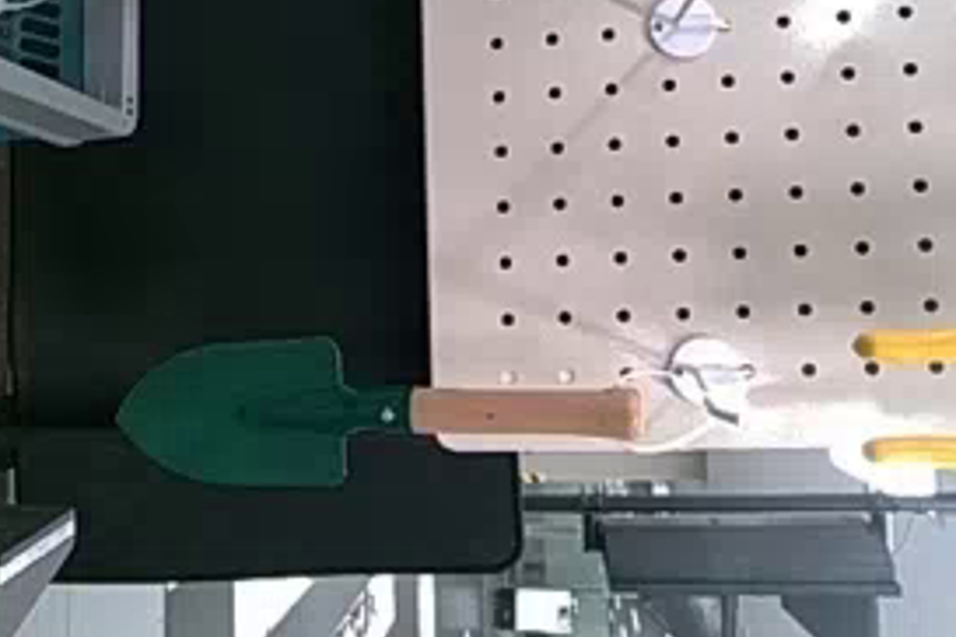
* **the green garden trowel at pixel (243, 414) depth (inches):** 12.2
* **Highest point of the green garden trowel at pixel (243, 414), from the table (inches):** 4.6
